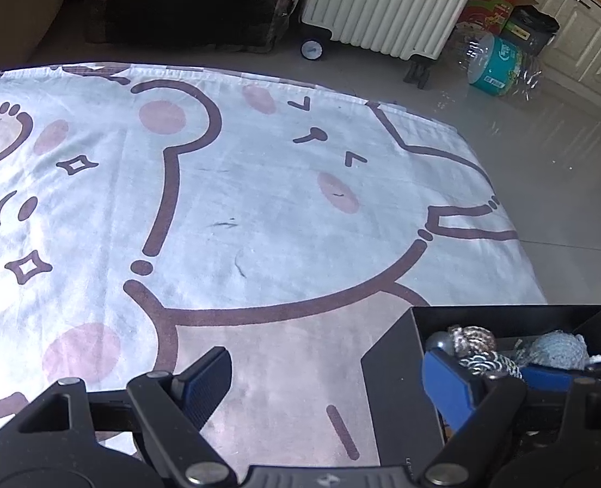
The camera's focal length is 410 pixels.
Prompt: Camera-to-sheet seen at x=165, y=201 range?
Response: ~291 millimetres.

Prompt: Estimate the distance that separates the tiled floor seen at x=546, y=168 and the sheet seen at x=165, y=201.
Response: ~945 millimetres.

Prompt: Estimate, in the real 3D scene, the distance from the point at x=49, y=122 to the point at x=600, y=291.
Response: ~927 millimetres.

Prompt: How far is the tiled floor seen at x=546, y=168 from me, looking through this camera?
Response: ~881 millimetres.

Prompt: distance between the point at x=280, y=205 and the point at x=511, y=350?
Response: ~204 millimetres.

